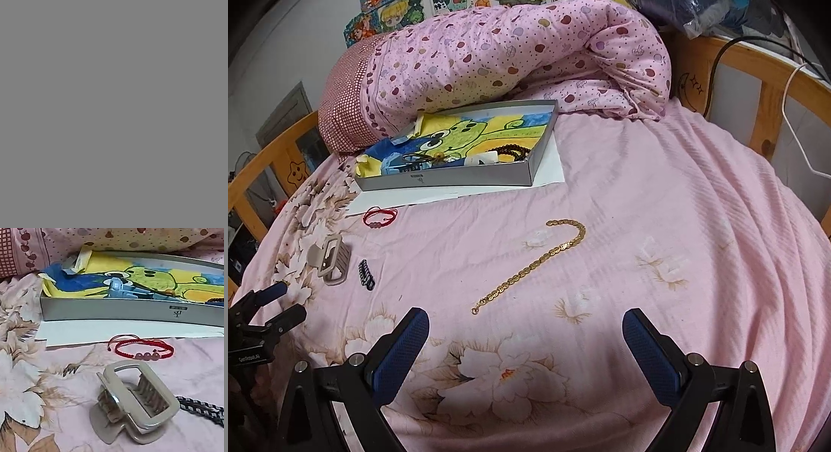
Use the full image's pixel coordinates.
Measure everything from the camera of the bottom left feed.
The difference in camera distance, the point at <62, 276> minus the point at <24, 346>, is 5.7 in.
Relative to the camera, the point at <57, 419> sits at a depth of 6.6 in.
The point at <100, 363> has a depth from the camera of 8.9 in.
